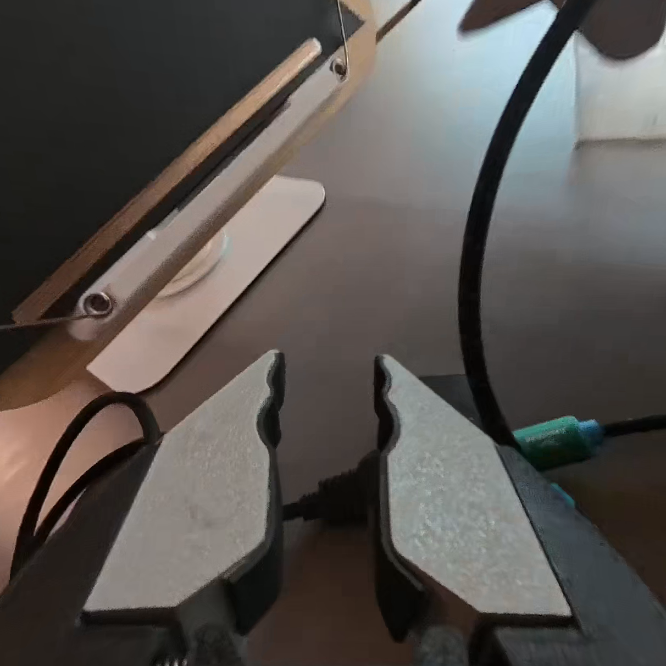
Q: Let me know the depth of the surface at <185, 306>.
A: approximately 337 mm
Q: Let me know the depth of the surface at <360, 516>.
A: approximately 190 mm
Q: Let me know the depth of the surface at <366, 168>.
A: approximately 381 mm
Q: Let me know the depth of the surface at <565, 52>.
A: approximately 388 mm
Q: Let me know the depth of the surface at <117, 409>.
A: approximately 293 mm
